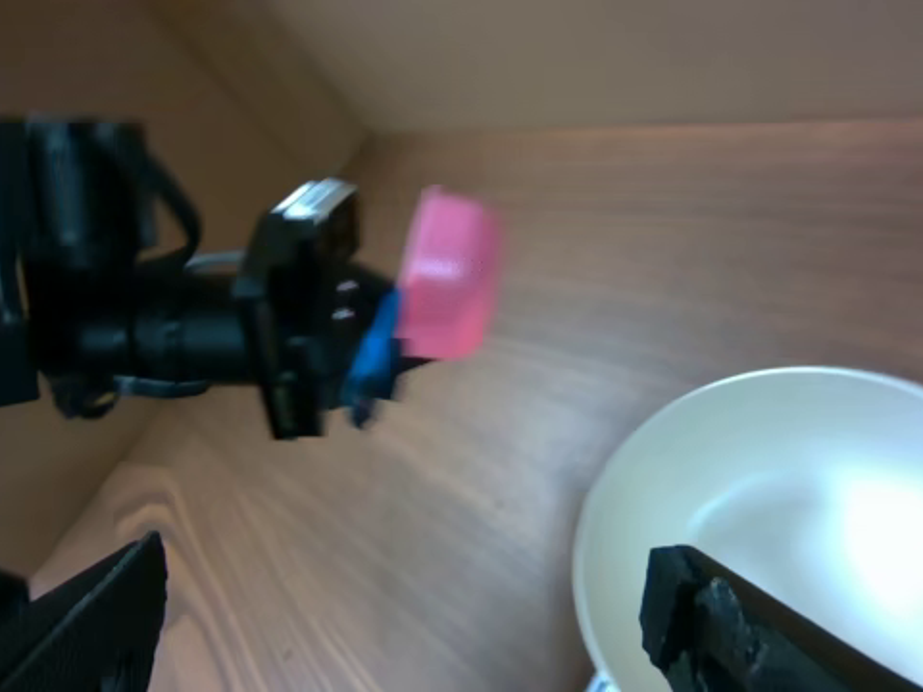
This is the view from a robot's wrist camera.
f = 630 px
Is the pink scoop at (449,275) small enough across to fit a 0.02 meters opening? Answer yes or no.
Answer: no
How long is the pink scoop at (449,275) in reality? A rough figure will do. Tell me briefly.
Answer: It's about 0.07 meters long.
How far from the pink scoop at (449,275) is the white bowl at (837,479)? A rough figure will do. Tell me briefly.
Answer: Estimated: 0.20 meters.
